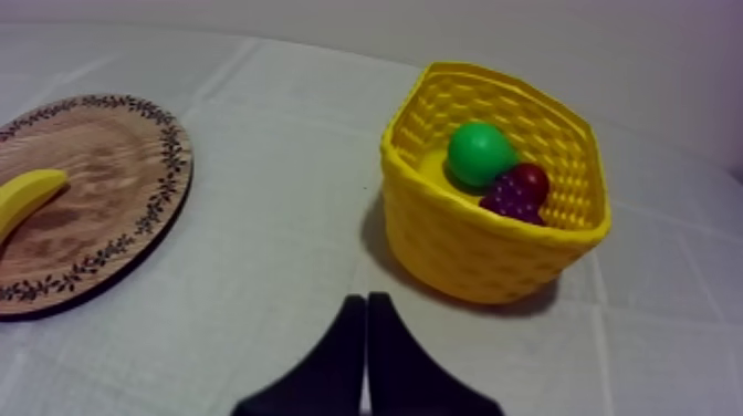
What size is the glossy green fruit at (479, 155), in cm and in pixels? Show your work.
Physical size ≈ 6.1 cm
Edge pixels: (459, 127), (495, 177)
Size in pixels = sqrt((495 - 459)^2 + (177 - 127)^2) = 62 px
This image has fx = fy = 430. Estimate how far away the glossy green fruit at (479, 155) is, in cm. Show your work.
Distance from the camera = focal length * physical size / size in pixels = 430 * 6.1 / 62 = 42.3 cm
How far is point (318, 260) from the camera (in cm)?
33.8
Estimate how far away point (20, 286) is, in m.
0.244
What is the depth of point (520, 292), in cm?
31.2
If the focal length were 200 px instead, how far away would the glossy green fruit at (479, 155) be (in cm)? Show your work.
Distance from the camera = focal length * physical size / size in pixels = 200 * 6.1 / 62 = 19.7 cm
